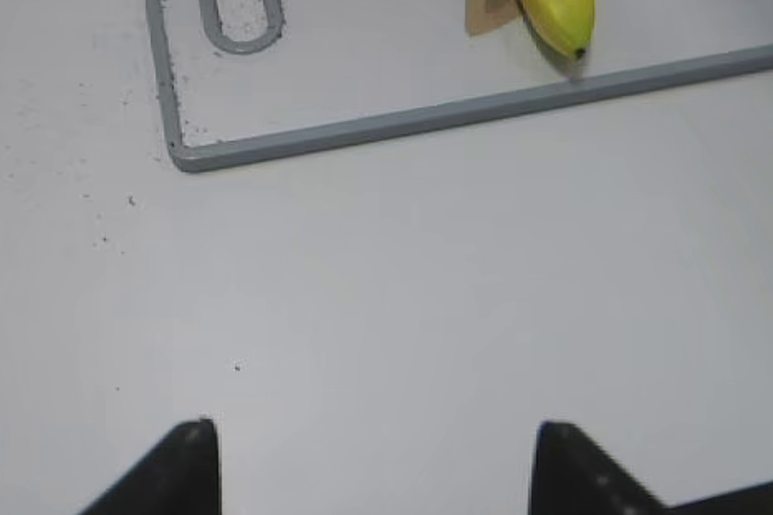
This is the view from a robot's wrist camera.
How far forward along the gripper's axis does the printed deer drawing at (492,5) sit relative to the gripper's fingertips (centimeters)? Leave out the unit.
33.9
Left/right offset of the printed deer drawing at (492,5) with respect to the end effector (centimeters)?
6.3 right
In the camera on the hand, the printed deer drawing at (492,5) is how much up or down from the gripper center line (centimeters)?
5.2 up
